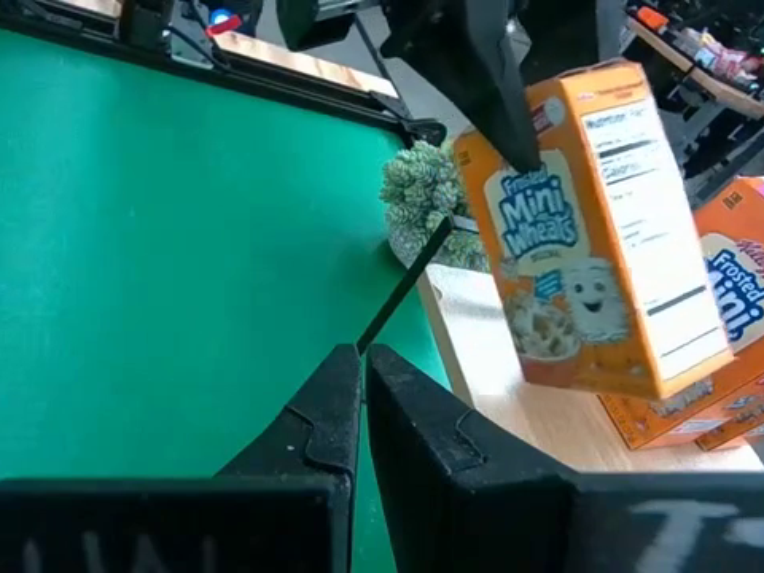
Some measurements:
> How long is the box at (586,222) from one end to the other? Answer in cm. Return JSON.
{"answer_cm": 11.8}
